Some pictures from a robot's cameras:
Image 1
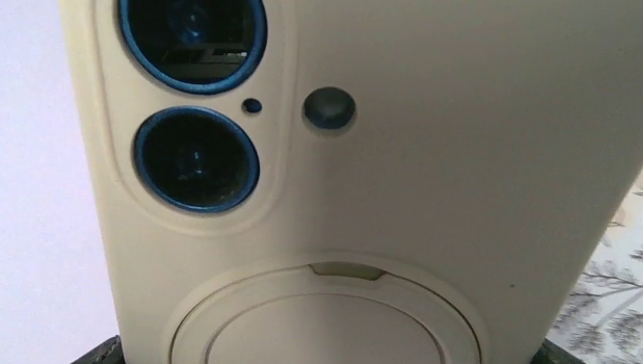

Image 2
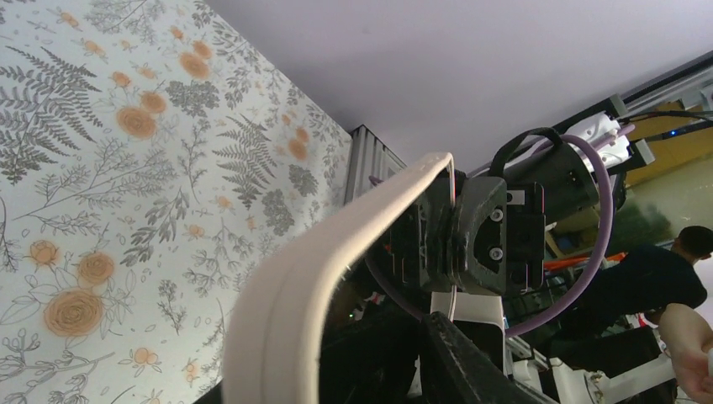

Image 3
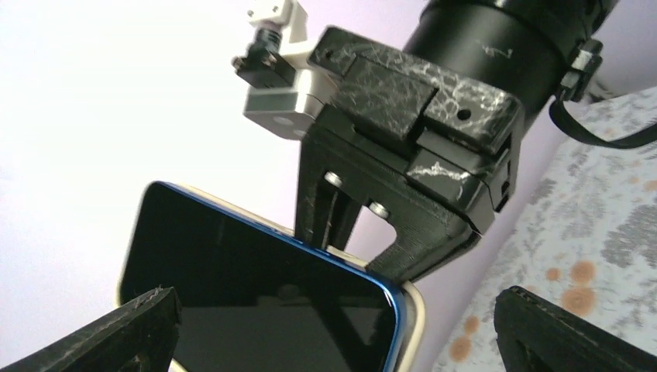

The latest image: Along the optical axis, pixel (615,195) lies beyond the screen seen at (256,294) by 327 mm.
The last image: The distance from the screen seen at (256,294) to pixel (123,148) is 421 mm.
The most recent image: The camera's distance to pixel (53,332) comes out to 422 mm.
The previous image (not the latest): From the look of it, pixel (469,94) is 751 mm from the camera.
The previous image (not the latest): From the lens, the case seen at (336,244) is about 53 mm away.
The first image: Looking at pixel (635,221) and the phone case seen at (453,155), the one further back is pixel (635,221).
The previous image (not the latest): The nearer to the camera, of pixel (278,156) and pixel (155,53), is pixel (155,53).
